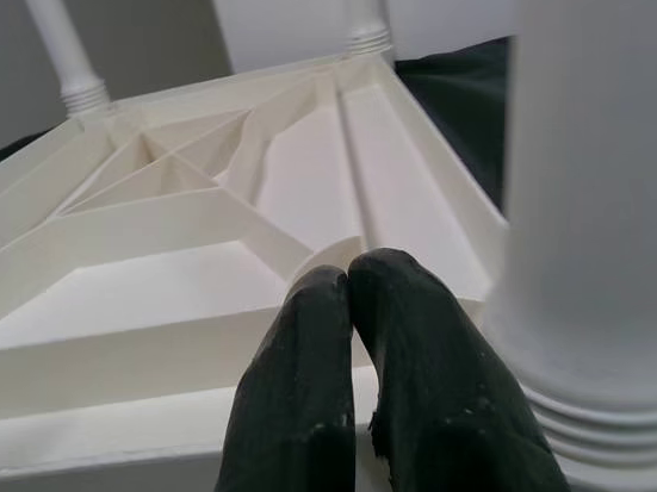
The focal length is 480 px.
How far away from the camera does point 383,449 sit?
7.8 centimetres

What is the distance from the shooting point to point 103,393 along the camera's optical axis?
16.3cm

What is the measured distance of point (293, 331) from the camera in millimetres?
70

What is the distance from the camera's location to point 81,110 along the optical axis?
54.0cm

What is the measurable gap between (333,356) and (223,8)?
61.3 cm

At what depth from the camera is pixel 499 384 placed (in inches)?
2.54

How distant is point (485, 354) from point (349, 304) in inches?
1.20

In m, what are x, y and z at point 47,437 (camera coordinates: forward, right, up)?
(0.152, -0.089, -0.061)

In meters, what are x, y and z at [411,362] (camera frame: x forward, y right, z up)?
(0.067, 0.011, -0.016)

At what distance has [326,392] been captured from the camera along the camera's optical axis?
2.42 inches

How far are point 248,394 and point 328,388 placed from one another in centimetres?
1.1

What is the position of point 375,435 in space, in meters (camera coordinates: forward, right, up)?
(0.085, 0.008, -0.033)

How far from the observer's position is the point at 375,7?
1.686ft

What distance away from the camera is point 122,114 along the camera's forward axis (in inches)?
20.60

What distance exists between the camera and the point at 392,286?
0.263 feet
